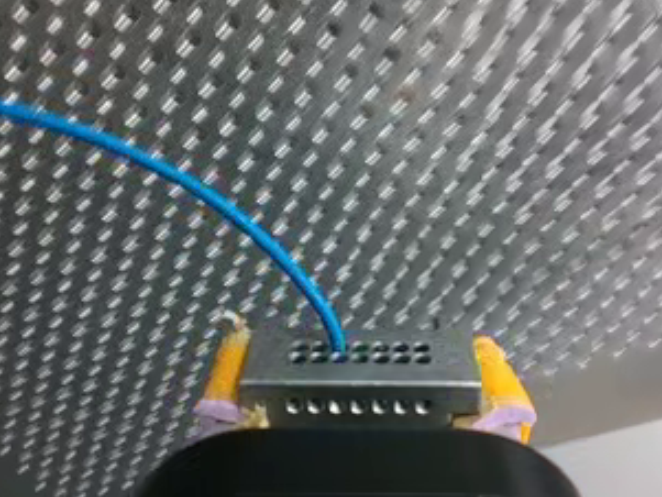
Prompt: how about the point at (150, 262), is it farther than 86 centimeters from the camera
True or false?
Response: false

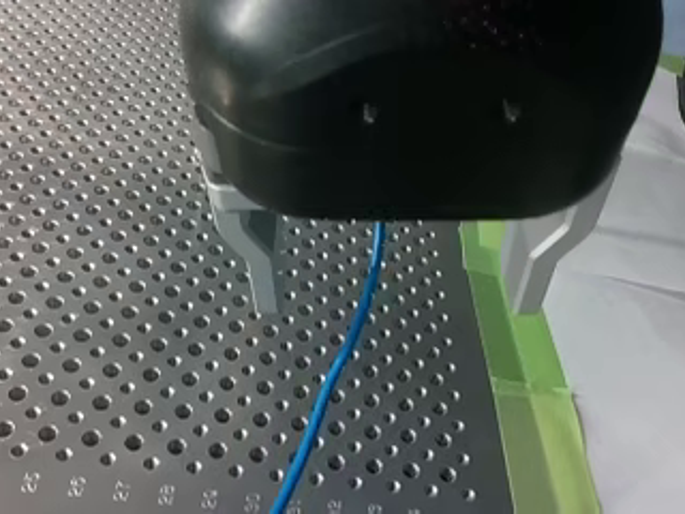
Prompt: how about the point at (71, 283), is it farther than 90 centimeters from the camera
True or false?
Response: false

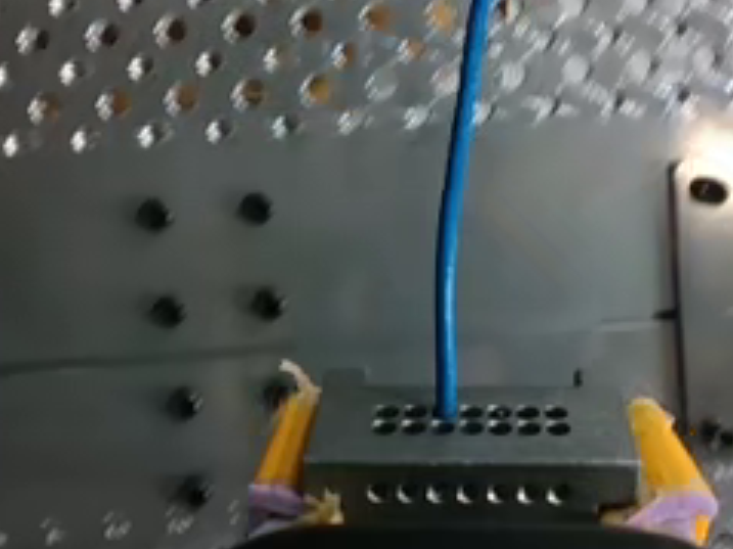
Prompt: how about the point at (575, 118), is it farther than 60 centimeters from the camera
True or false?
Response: false

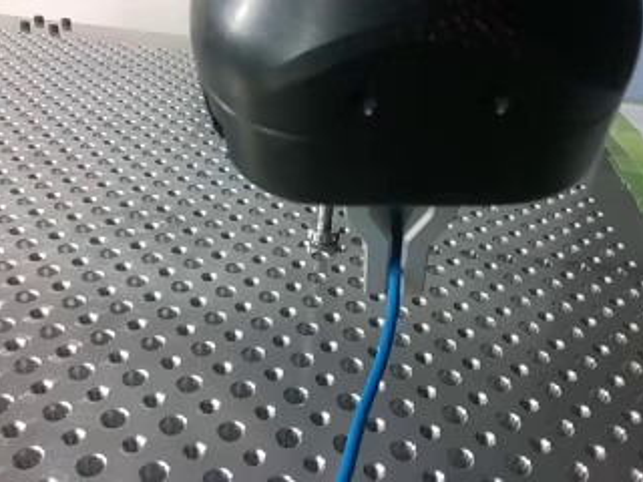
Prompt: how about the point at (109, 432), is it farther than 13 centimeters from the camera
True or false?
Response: true

